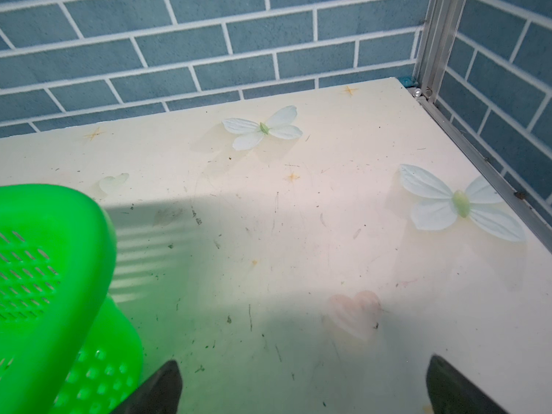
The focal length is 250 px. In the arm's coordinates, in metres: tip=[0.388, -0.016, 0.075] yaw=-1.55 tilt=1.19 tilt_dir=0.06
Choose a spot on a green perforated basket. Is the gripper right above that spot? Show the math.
Green perforated basket: at (43, 348)
Going straight down, the gripper lands at: (307, 400)
Error right in the image ≈ -0.076 m
Error up in the image ≈ 0.001 m
Image right, in the arm's axes = (cos(yaw), sin(yaw)) = (cos(-1.55), sin(-1.55)) = (0.021, -1.000)
Image up, in the arm's axes = (-sin(yaw), cos(yaw)) = (1.000, 0.021)
Move = error right × image right + error up × image up = -0.076 × (0.021, -1.000) + 0.001 × (1.000, 0.021) = (-0.001, 0.076) m
Target = tip + move = (0.388, -0.016) + (-0.001, 0.076) = (0.387, 0.060) m
Distance to move = √((-0.001)² + 0.076²) = 0.076 m
Lined up (within 0.02 m)? 0.076 ≥ 0.02, so no
